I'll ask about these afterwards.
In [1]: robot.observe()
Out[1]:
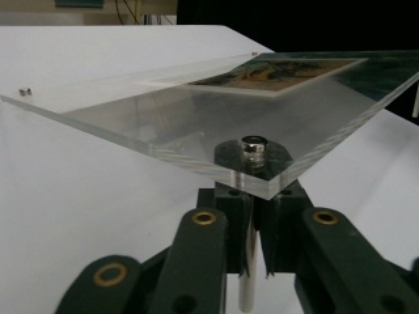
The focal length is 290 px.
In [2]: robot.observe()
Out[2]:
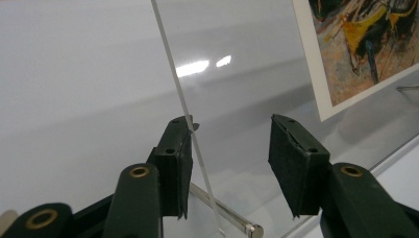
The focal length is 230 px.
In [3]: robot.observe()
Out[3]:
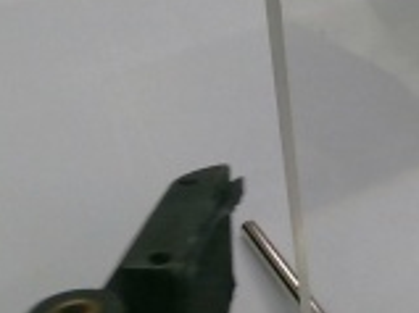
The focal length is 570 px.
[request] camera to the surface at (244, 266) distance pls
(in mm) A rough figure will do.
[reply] ~181 mm
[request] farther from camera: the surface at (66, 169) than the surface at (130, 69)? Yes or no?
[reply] No
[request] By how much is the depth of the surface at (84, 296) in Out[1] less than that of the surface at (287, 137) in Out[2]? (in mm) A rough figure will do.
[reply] 39 mm
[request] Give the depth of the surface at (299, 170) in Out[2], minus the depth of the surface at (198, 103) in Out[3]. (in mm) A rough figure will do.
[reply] -154 mm
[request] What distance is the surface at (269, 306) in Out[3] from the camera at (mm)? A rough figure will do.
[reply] ~170 mm
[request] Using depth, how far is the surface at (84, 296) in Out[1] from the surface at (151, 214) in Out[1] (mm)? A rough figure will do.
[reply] ~123 mm
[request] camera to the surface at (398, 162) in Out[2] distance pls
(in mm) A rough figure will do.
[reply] ~213 mm
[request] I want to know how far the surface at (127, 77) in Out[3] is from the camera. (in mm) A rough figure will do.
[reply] ~249 mm
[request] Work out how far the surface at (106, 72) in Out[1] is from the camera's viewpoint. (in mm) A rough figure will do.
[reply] ~300 mm
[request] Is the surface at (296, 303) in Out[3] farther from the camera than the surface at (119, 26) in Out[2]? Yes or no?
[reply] No
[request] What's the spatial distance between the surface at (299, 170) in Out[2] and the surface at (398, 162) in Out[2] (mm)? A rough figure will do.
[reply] ~199 mm
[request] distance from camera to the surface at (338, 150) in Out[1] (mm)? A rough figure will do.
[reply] ~277 mm
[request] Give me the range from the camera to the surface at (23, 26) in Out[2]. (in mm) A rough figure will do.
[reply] ~262 mm
